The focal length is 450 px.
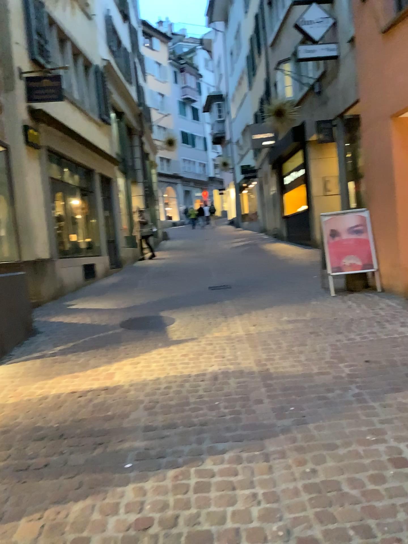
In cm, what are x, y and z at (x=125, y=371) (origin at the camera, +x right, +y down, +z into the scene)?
(-67, 91, 388)

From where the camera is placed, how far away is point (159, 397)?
3.31 metres

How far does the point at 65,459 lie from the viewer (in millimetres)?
2551

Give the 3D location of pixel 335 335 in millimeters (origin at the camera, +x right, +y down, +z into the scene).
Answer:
(1295, 680, 4402)

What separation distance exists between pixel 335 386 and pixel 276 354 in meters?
0.87

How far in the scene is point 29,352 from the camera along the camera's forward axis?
4.51m

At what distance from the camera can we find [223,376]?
3643mm

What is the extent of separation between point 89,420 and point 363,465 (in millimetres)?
1730

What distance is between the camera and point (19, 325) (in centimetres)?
484

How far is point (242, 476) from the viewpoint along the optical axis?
2.26 m

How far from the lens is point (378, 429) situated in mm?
2598

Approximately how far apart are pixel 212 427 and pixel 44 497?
1.03 m

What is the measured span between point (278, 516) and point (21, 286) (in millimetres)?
3818

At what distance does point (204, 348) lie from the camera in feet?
14.5

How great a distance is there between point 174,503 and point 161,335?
2.89 metres

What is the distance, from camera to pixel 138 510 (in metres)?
2.06

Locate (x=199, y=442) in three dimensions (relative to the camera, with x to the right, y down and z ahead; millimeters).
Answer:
(-19, 1027, 2633)
